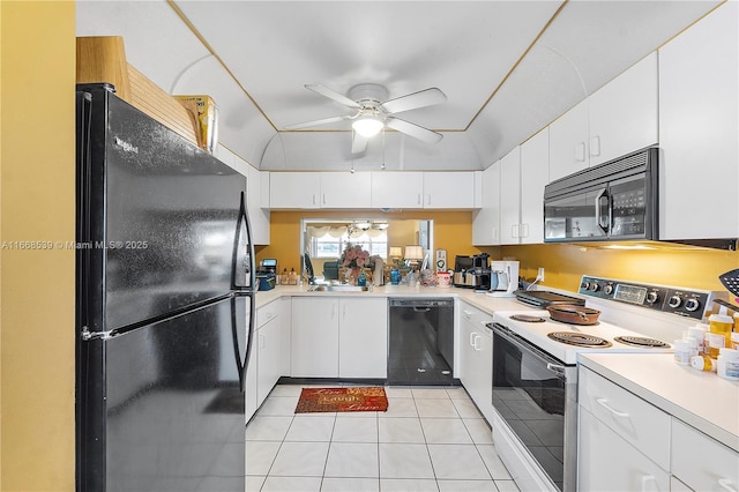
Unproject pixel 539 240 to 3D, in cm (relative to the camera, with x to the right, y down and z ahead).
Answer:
(120, -4, 236)

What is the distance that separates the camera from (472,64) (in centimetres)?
210

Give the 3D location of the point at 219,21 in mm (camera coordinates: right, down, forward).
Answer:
(-767, -1152, 1725)

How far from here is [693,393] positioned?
98cm

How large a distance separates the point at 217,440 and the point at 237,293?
0.54 metres

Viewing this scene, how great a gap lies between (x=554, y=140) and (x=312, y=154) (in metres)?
2.19

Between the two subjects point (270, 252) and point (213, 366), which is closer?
point (213, 366)

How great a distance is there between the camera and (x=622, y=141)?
60.5 inches

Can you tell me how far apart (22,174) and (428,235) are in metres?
3.51

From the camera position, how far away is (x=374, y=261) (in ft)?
11.8

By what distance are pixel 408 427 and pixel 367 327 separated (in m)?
0.95

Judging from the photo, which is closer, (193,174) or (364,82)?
(193,174)

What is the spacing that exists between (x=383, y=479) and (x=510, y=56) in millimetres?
2550

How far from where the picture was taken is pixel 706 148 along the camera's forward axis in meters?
1.16

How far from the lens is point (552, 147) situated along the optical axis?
2.15 m

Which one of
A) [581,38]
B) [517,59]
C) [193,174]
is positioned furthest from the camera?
[517,59]

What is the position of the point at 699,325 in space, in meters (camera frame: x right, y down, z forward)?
(1.27, 0.30, 1.29)

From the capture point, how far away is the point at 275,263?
11.8 feet

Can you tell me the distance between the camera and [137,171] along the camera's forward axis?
2.68 feet

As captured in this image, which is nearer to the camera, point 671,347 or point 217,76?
point 671,347

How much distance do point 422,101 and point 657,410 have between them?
69.5 inches

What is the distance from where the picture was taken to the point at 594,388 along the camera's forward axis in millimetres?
1260

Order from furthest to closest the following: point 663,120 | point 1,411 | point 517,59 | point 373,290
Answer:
point 373,290
point 517,59
point 663,120
point 1,411
